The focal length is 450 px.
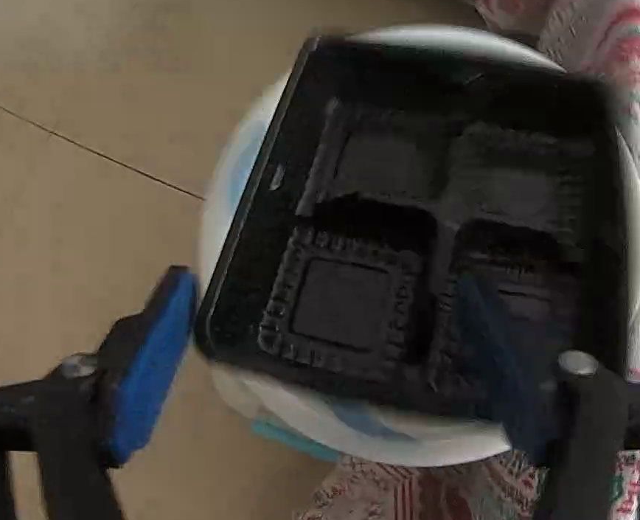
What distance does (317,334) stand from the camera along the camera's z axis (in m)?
0.126

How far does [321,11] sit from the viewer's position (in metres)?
0.537

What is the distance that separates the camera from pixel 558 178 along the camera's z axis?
122 millimetres

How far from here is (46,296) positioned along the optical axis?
499 millimetres

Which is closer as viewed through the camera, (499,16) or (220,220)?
(220,220)

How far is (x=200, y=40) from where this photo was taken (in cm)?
54.4

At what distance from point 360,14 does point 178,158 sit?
0.304m

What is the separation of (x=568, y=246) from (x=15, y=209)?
0.637 m

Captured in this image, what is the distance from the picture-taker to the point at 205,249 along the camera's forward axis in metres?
0.184

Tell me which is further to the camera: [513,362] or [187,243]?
[187,243]

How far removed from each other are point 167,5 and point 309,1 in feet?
0.704

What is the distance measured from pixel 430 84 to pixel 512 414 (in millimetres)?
101

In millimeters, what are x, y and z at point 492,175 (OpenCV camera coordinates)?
(51, -24, 127)

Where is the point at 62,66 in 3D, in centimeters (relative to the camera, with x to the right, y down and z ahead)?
(-39.3, -26.9, 55.7)

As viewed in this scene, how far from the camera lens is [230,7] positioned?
55.0 cm

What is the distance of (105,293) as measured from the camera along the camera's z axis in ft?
1.626

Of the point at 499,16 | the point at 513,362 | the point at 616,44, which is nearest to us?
the point at 513,362

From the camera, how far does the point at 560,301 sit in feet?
0.388

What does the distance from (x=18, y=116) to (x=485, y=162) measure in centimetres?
67.7

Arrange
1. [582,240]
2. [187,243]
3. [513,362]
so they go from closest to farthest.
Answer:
[513,362] < [582,240] < [187,243]

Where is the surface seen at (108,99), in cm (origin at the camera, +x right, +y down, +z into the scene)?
(-29.0, -20.4, 53.9)

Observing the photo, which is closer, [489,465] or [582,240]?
[582,240]

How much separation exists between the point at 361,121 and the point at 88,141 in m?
0.515
